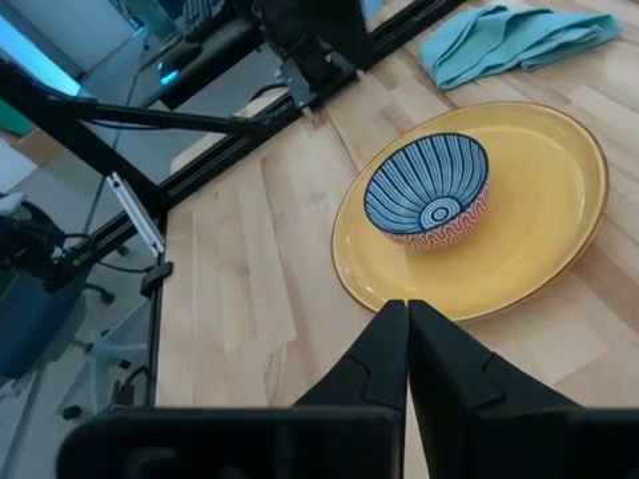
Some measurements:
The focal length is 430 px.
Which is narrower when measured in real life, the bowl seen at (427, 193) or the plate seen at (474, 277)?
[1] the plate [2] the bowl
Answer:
[2] the bowl
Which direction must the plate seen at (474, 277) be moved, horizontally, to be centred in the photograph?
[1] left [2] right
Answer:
[1] left
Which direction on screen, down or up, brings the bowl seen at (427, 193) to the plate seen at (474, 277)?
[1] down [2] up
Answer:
[1] down
